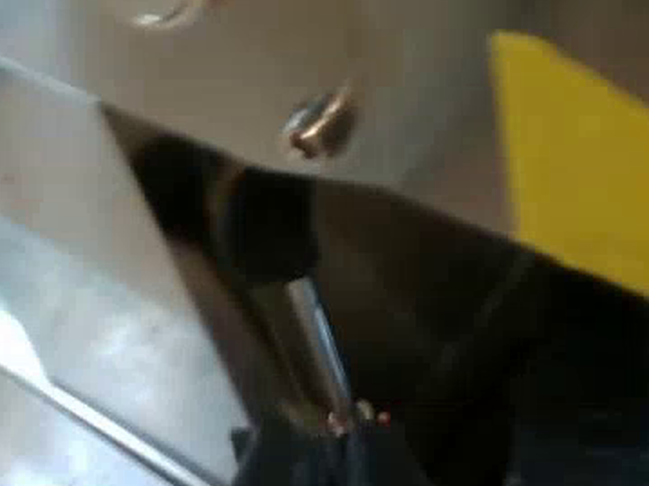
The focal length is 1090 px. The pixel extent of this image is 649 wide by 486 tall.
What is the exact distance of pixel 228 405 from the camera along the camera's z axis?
291 millimetres

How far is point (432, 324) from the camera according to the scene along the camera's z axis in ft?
1.117

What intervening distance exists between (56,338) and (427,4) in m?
0.240

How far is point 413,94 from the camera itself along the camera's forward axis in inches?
6.10

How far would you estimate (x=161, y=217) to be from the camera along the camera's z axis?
23.8cm

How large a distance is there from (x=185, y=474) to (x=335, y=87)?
211 millimetres

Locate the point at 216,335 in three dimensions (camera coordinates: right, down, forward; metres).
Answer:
(-0.026, 0.023, 0.266)

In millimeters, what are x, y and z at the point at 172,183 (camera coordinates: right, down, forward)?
(-32, -12, 228)

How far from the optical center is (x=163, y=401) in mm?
325

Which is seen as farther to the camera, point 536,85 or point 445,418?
point 445,418

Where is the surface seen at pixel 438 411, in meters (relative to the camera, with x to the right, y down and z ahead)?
(0.035, 0.052, 0.339)

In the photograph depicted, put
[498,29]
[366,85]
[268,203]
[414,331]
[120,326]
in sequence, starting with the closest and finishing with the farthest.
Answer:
[498,29]
[366,85]
[268,203]
[120,326]
[414,331]

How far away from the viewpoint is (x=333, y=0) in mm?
152

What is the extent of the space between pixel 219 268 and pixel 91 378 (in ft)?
0.422

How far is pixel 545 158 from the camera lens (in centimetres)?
14.7

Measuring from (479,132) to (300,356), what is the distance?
0.138 m

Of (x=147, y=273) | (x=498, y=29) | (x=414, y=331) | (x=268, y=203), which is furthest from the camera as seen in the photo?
(x=414, y=331)

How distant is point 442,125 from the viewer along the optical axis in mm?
156

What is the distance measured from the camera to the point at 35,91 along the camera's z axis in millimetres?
236

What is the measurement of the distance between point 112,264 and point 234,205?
0.062 meters

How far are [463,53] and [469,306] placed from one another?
221 mm

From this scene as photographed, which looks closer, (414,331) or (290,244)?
(290,244)

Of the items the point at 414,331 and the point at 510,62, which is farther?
the point at 414,331
